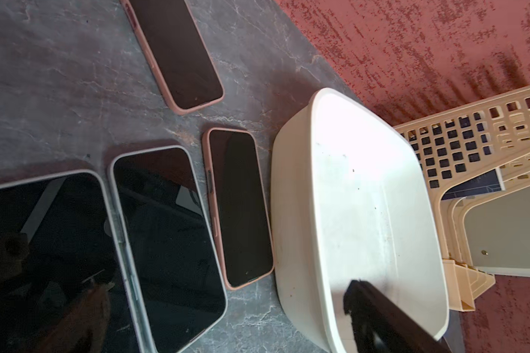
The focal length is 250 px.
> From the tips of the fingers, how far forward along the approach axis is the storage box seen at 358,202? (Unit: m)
0.298 m
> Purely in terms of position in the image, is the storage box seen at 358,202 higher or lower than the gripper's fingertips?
higher
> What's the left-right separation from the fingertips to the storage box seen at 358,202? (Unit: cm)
22.9 cm right
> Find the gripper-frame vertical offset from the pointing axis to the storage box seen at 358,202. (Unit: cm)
18.7 cm down
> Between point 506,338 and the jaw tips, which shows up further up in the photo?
the jaw tips
